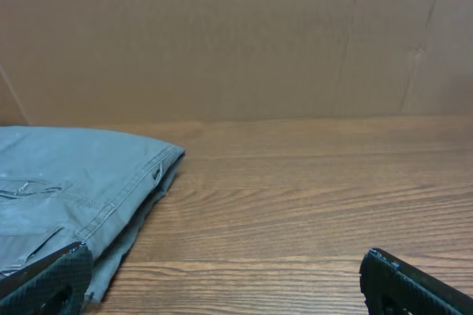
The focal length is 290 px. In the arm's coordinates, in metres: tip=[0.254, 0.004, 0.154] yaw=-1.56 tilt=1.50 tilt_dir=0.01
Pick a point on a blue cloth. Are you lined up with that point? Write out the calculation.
Blue cloth: pixel (53, 187)
Going straight down, the gripper lands: below the picture
Gap right in the picture ~ -0.190 m
Gap up in the picture ~ 0.183 m
Picture right, in the arm's axes = (cos(yaw), sin(yaw)) = (cos(-1.56), sin(-1.56)) = (0.011, -1.000)
Picture up, in the arm's axes = (-sin(yaw), cos(yaw)) = (1.000, 0.011)
Move = gap right * picture right + gap up * picture up = -0.190 * (0.011, -1.000) + 0.183 * (1.000, 0.011) = (0.181, 0.192) m
New position = tip + move = (0.254, 0.004) + (0.181, 0.192) = (0.435, 0.196) m
Length of the move = sqrt(0.181**2 + 0.192**2) = 0.264 m
Lined up (within 0.02 m)? 0.264 >= 0.02, so no
